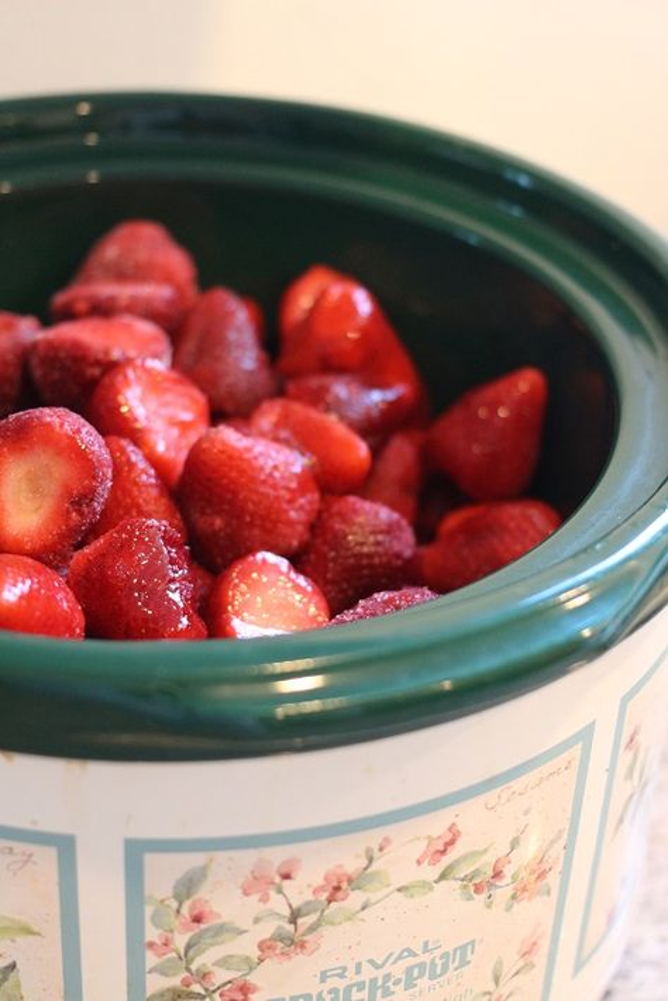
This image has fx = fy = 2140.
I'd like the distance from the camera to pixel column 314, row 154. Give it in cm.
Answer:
about 56.4 cm
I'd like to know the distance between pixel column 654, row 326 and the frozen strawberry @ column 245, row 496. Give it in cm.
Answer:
about 10.2 cm
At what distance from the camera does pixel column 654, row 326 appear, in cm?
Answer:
about 49.1 cm
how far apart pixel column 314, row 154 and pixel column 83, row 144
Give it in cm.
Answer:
about 6.1 cm
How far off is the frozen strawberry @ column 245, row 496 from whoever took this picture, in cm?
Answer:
about 47.5 cm
